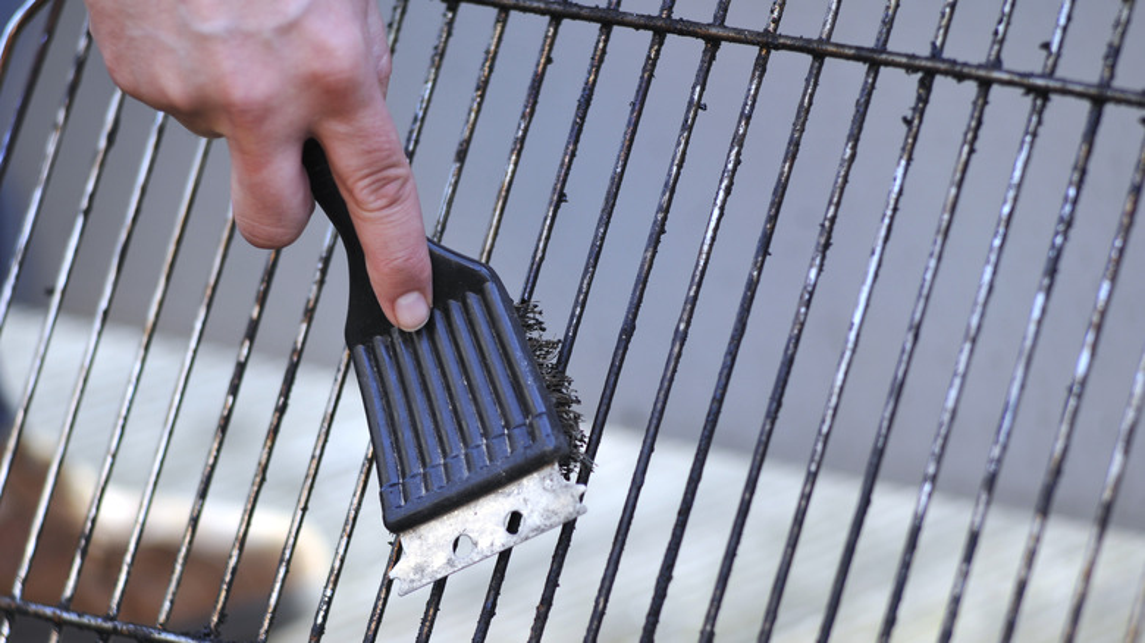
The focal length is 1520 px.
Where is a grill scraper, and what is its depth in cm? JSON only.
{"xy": [452, 414], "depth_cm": 46.7}
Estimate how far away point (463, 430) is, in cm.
46.4
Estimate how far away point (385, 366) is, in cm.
47.4
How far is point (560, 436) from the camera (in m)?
0.451
